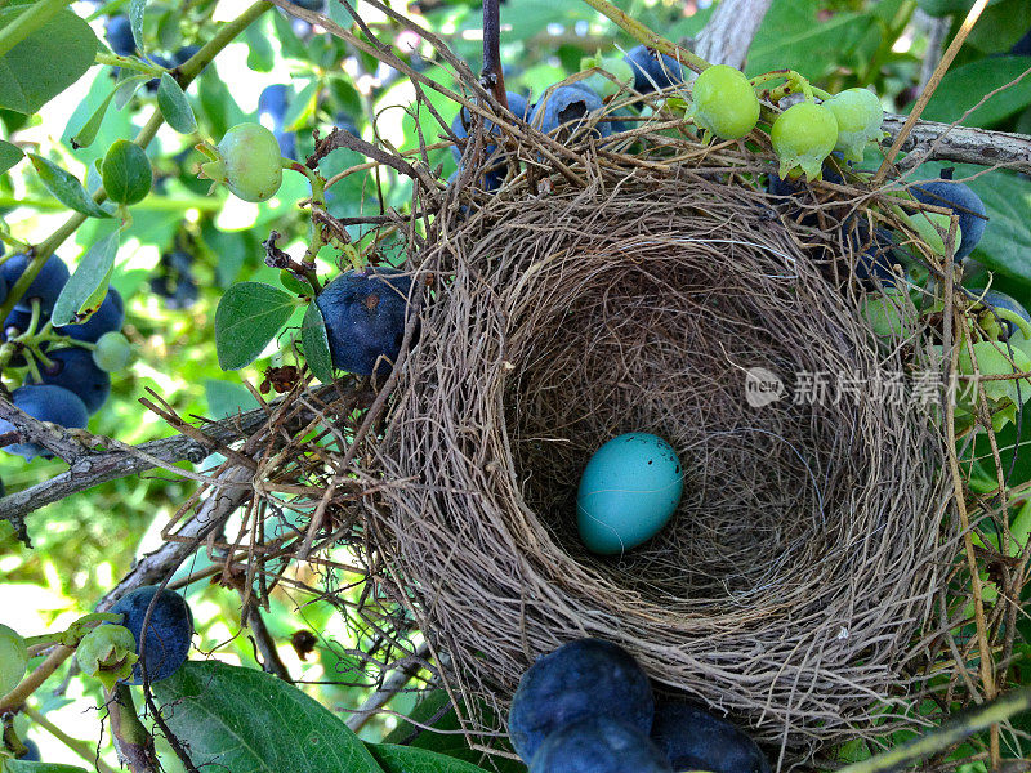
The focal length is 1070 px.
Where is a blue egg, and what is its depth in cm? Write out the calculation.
Location: (628, 492)
Endpoints: (592, 550), (661, 438)
Span in the image = sqrt((661 - 592)^2 + (550 - 438)^2) = 132 px
Actual span: about 2.3 cm
Distance from the camera = focal length * actual span / span in the image = 1070 * 2.3 / 132 = 18.6 cm
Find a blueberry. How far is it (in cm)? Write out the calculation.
Location: (578, 692)
Endpoints: (509, 714), (643, 671)
Span in the image = sqrt((643 - 509)^2 + (714 - 671)^2) = 141 px
Actual span: about 1.7 cm
Distance from the camera = focal length * actual span / span in the image = 1070 * 1.7 / 141 = 12.9 cm
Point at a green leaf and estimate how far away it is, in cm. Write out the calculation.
Location: (86, 282)
Endpoints: (58, 325), (117, 232)
Span in the image = sqrt((117 - 58)^2 + (325 - 232)^2) = 110 px
Actual span: about 1.5 cm
Distance from the camera = focal length * actual span / span in the image = 1070 * 1.5 / 110 = 14.6 cm
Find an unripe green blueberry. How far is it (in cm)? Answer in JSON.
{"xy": [248, 162], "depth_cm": 13.5}
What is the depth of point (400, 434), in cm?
15.1
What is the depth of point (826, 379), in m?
0.176
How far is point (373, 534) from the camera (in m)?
0.150
